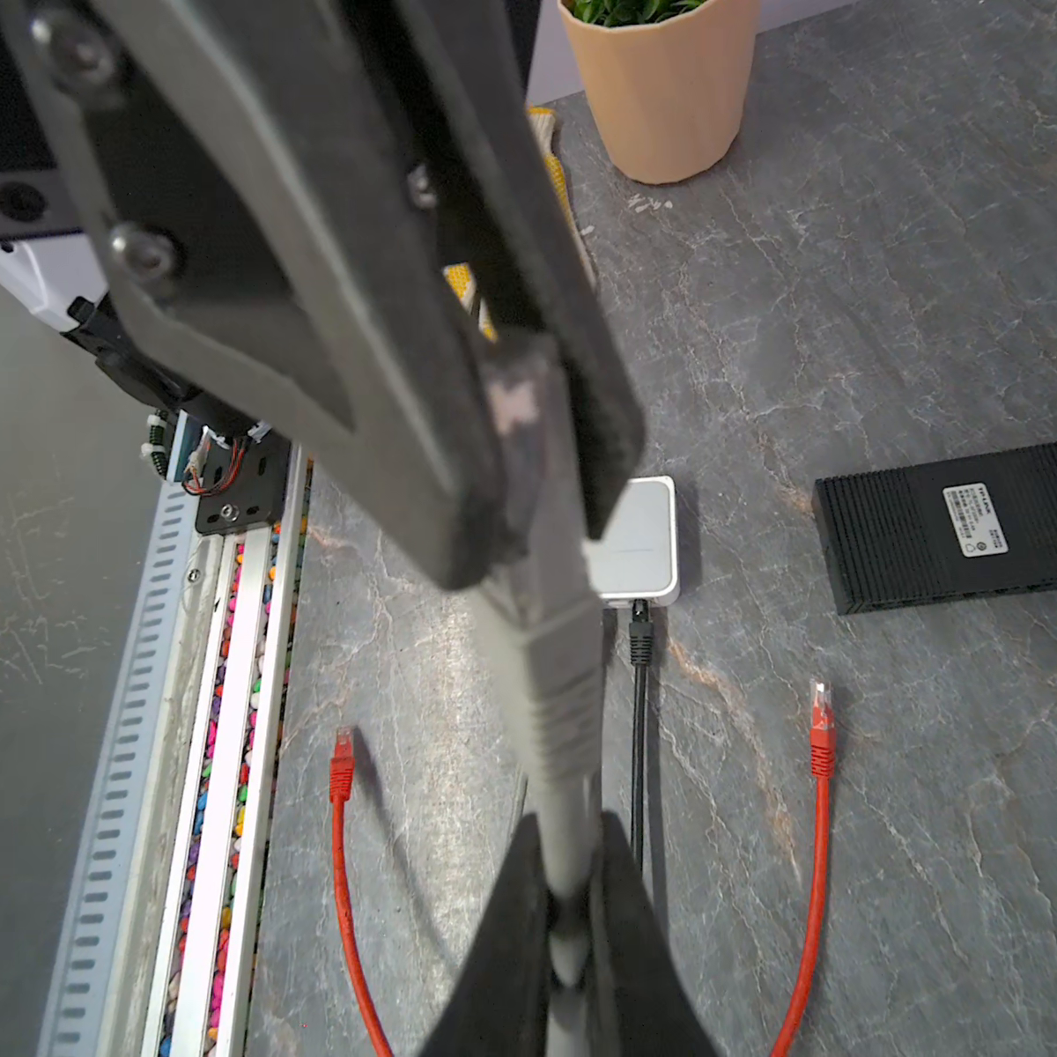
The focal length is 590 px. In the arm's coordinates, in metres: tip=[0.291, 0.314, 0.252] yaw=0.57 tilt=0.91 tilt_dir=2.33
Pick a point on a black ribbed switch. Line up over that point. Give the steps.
Black ribbed switch: pixel (990, 522)
Where the gripper would land: (667, 806)
Gap right in the image ≈ 0.173 m
Gap up in the image ≈ 0.122 m
Image right, in the arm's axes = (cos(yaw), sin(yaw)) = (cos(0.57), sin(0.57)) = (0.842, 0.540)
Image up, in the arm's axes = (-sin(yaw), cos(yaw)) = (-0.540, 0.842)
Move = gap right × image right + gap up × image up = 0.173 × (0.842, 0.540) + 0.122 × (-0.540, 0.842) = (0.080, 0.196) m
Goal = tip + move = (0.291, 0.314) + (0.080, 0.196) = (0.371, 0.510) m
Length of the move = √(0.080² + 0.196²) = 0.212 m
Already lined up (within 0.02 m)? 0.212 ≥ 0.02, so no
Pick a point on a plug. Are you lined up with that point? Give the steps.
Plug: pixel (544, 659)
Where the gripper would land: (667, 806)
Gap right in the image ≈ 0.011 m, after correcting for the viewing angle (in raw pixels, the point is left of the landing spot)
Gap up in the image ≈ 0.018 m
Image right, in the arm's axes = (cos(yaw), sin(yaw)) = (cos(0.57), sin(0.57)) = (0.842, 0.540)
Image up, in the arm's axes = (-sin(yaw), cos(yaw)) = (-0.540, 0.842)
Move = gap right × image right + gap up × image up = 0.011 × (0.842, 0.540) + 0.018 × (-0.540, 0.842) = (0.000, 0.021) m
Goal = tip + move = (0.291, 0.314) + (0.000, 0.021) = (0.291, 0.335) m
Length of the move = √(0.000² + 0.021²) = 0.021 m
Lined up (within 0.02 m)? 0.021 ≥ 0.02, so no
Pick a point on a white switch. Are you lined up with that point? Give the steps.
White switch: pixel (642, 540)
Where the gripper would land: (667, 806)
Gap right in the image ≈ -0.003 m
Gap up in the image ≈ 0.131 m
Image right, in the arm's axes = (cos(yaw), sin(yaw)) = (cos(0.57), sin(0.57)) = (0.842, 0.540)
Image up, in the arm's axes = (-sin(yaw), cos(yaw)) = (-0.540, 0.842)
Move = gap right × image right + gap up × image up = -0.003 × (0.842, 0.540) + 0.131 × (-0.540, 0.842) = (-0.073, 0.109) m
Goal = tip + move = (0.291, 0.314) + (-0.073, 0.109) = (0.218, 0.423) m
Length of the move = √((-0.073)² + 0.109²) = 0.131 m
Lined up (within 0.02 m)? 0.131 ≥ 0.02, so no
